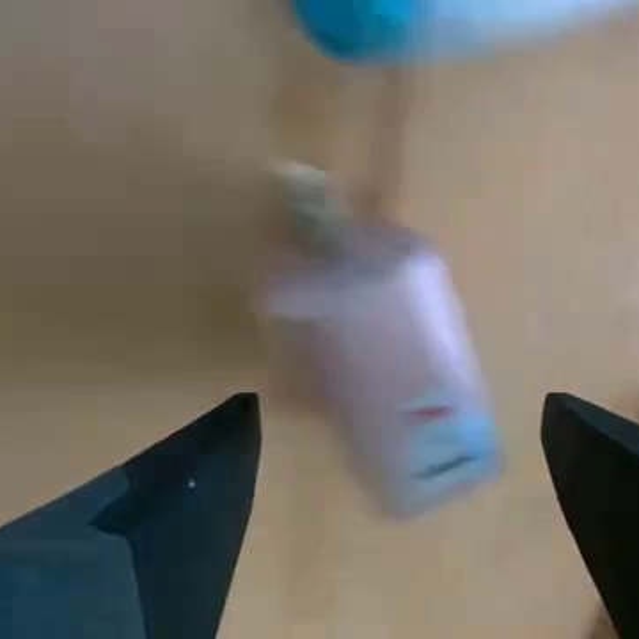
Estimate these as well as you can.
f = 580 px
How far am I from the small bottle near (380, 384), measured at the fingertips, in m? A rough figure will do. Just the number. 0.03
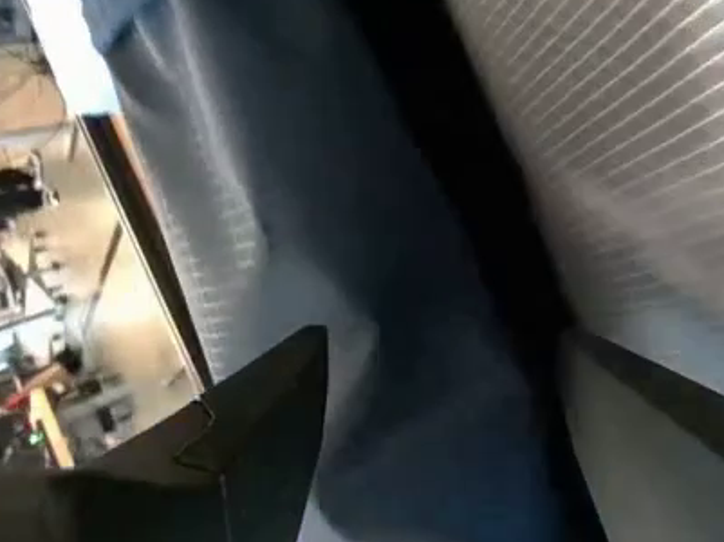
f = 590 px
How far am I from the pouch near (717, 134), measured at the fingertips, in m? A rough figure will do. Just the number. 0.06
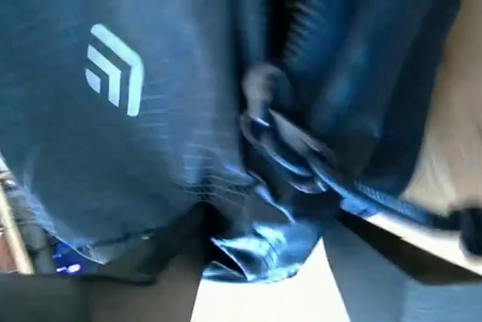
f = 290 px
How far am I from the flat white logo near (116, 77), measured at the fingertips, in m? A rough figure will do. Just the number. 0.07
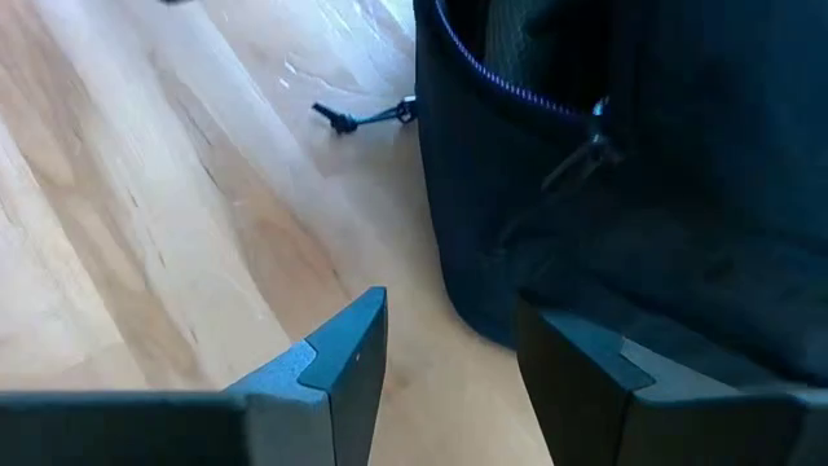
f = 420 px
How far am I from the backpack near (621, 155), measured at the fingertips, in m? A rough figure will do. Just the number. 0.05
